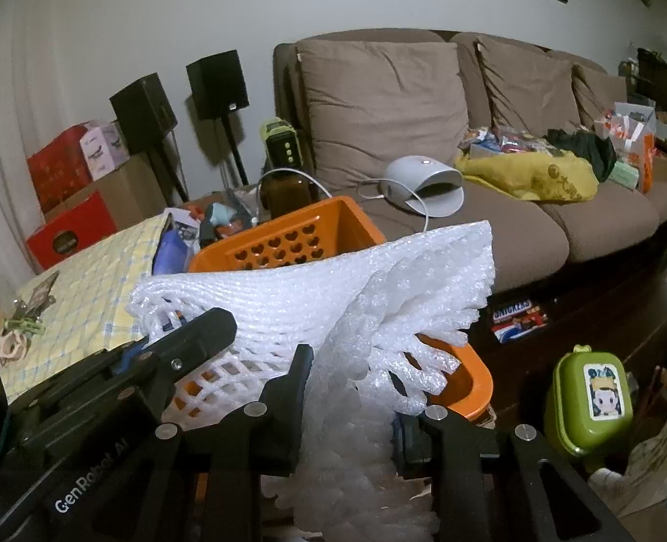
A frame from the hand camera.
**Camera distance of point x=442, y=88?**
About 80.2 centimeters

**Camera distance of point x=308, y=41?**
About 76.0 centimeters

**Camera distance of point x=285, y=361?**
About 13.9 centimeters

**Camera distance of point x=348, y=323?**
About 9.7 centimeters

**Camera distance of point x=558, y=421?**
About 42.7 centimeters

**Camera distance of point x=454, y=47?**
About 79.4 centimeters

